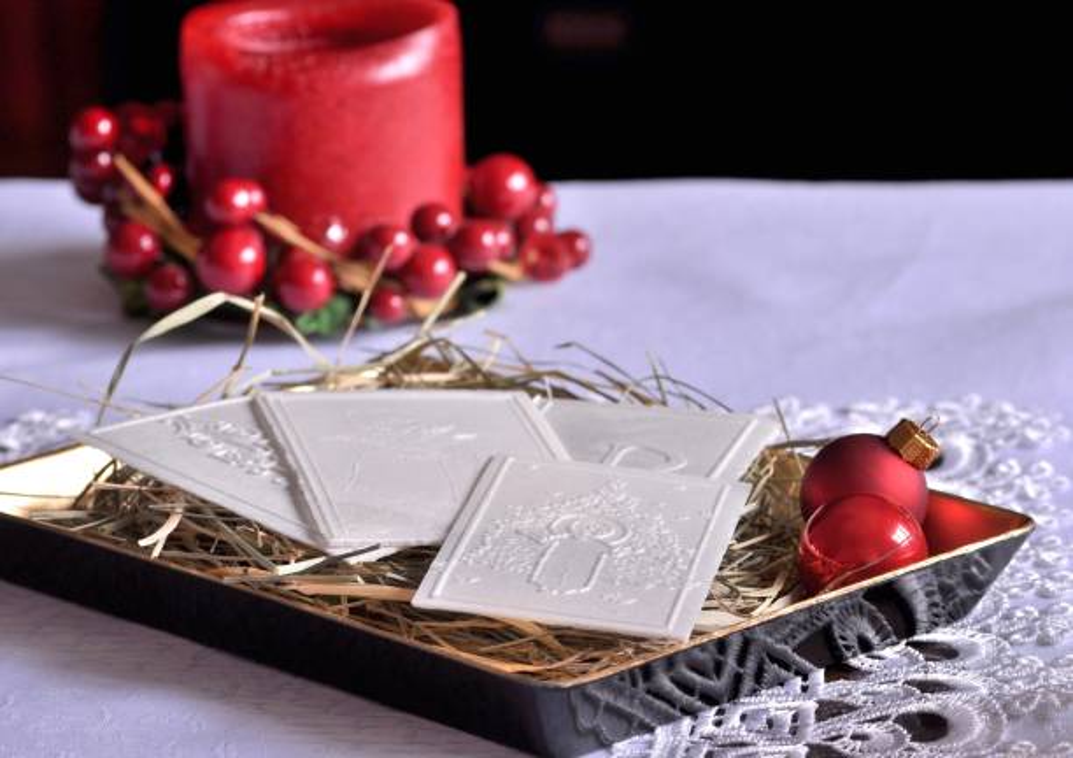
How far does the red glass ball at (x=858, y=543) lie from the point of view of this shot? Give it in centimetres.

Around 68.3 cm.

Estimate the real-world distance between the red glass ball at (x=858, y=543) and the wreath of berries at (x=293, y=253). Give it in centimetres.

I get 28.8 cm.

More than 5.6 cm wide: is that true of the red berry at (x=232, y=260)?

Nope.

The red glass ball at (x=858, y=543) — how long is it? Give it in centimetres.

Best guess, 3.0 cm.

